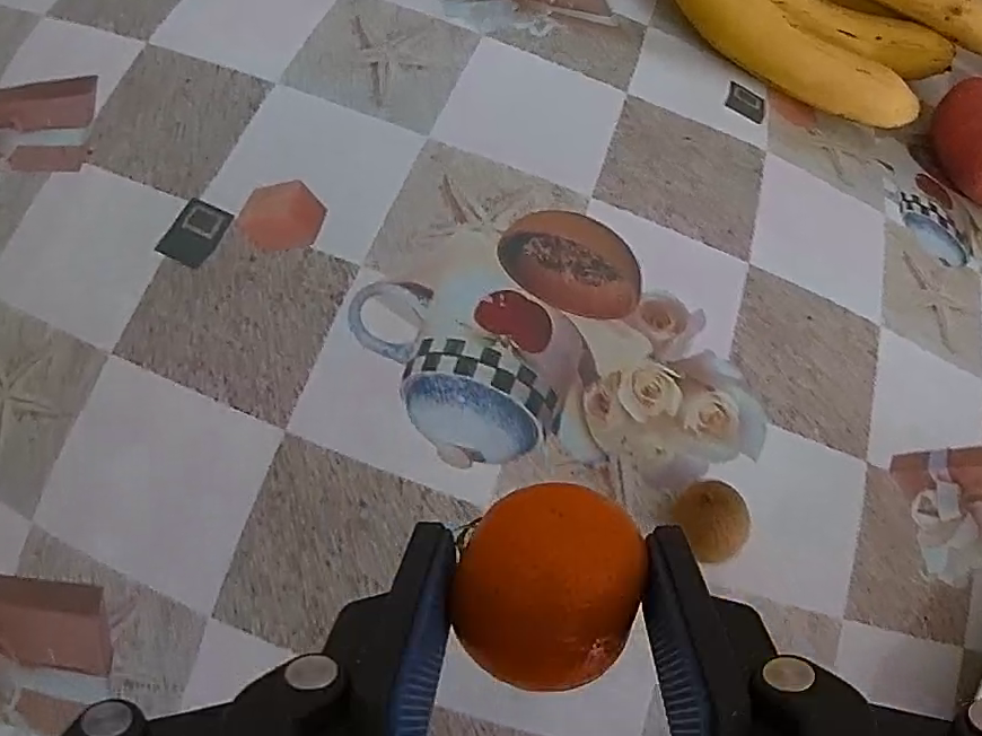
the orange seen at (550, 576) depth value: 100 millimeters
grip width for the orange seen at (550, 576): 29 millimeters
